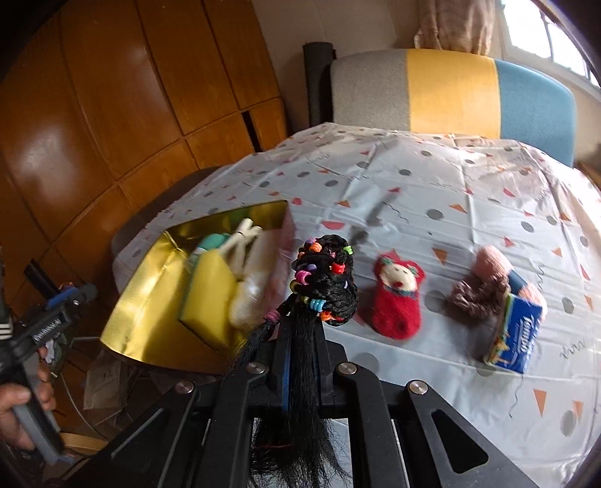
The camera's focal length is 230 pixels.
Q: distance between point (242,79) and point (164,221), in cm? Just the number.
101.4

Is point (143,196) or point (387,335) the nearer one?
point (387,335)

does point (242,79) exceed 50 cm in distance from the camera
yes

Between point (164,221) and point (165,344), which is at greater depth?
point (164,221)

Give me the range from the camera to point (488,223). Report lengths in cm. Just the number.
28.8

Find the distance between point (315,162) and the camera. Report lengths in cm. Just the number.
56.9

Tell me the distance between point (488,223) and point (143,196). Report lengths in cm. Just the number.
116.0

Can you estimate how far point (315,162) is from point (387,335), in cm? Just the number.
49.2

